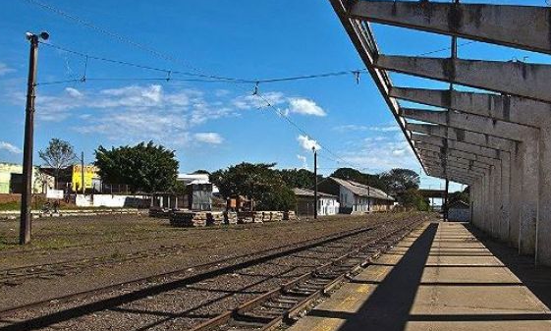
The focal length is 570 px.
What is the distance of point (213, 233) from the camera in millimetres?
29211

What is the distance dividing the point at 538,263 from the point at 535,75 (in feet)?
16.3

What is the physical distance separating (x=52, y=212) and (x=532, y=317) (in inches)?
1657

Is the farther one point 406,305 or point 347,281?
point 347,281

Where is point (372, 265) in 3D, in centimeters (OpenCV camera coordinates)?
(254, 261, 1484)

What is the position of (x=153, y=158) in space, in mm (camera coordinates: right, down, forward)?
(-13874, -770, 66562)

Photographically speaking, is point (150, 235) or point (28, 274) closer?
point (28, 274)

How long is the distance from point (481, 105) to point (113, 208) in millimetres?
49255

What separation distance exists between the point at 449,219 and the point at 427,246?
37.6m

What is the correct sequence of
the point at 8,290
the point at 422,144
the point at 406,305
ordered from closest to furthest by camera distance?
the point at 406,305
the point at 8,290
the point at 422,144

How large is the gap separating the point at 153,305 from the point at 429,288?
496 centimetres

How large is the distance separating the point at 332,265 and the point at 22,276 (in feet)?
23.4

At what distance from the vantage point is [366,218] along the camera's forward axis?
64.1 m

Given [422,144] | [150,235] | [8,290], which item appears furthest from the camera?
[422,144]

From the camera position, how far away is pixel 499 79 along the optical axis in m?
13.3

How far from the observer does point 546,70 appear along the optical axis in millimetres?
11922

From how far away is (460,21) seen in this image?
33.9 ft

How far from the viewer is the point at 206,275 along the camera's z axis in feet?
40.1

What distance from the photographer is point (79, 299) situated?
9449 millimetres

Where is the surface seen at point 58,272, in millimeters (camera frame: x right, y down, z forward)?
(-4695, 2324, 12690)

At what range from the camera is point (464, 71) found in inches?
556

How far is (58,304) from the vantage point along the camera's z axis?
8.92 meters

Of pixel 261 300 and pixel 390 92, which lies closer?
pixel 261 300
